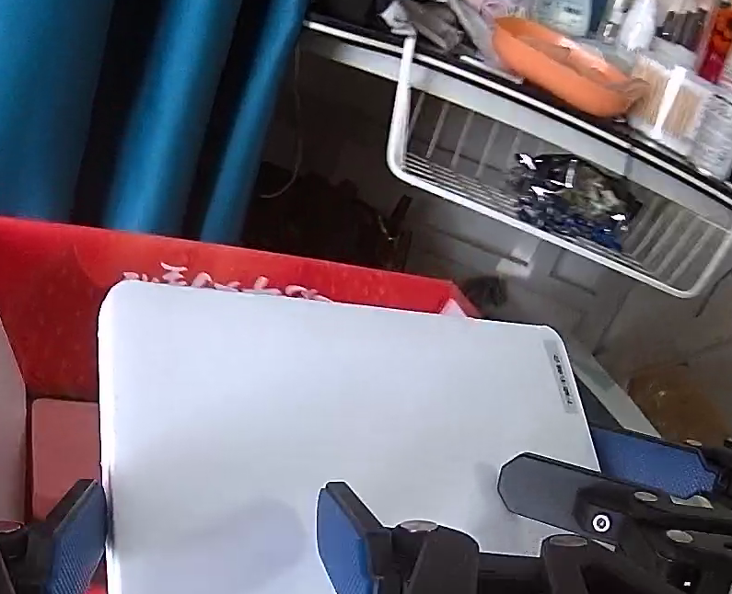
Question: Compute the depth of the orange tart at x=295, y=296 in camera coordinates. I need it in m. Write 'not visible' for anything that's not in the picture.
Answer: not visible

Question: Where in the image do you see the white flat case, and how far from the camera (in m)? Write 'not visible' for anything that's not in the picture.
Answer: x=316, y=430, 0.175 m

